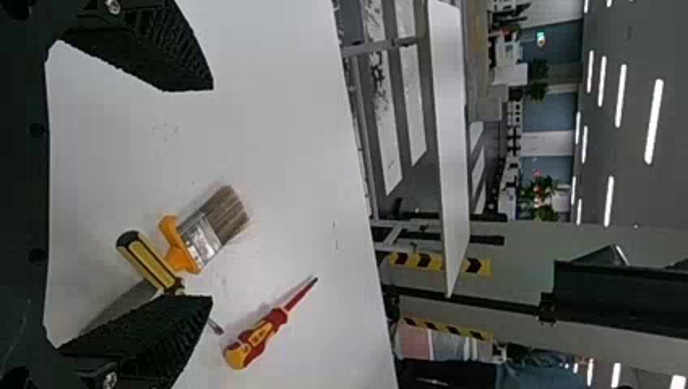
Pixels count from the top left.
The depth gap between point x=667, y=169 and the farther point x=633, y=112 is 1.36 m.
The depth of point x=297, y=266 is 0.53 m.
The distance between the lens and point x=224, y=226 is 0.38 m.
